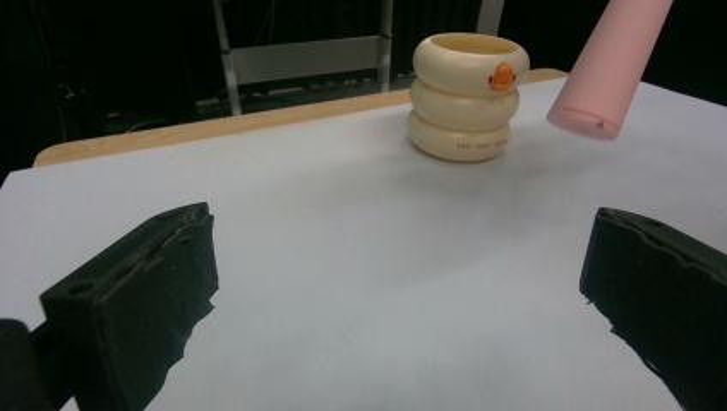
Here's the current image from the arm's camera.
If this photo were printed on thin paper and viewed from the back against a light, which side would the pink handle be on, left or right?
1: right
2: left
2
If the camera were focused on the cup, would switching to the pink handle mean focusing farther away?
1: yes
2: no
2
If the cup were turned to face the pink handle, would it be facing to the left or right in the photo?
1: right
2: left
1
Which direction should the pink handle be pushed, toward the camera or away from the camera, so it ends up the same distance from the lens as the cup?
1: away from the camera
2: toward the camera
1
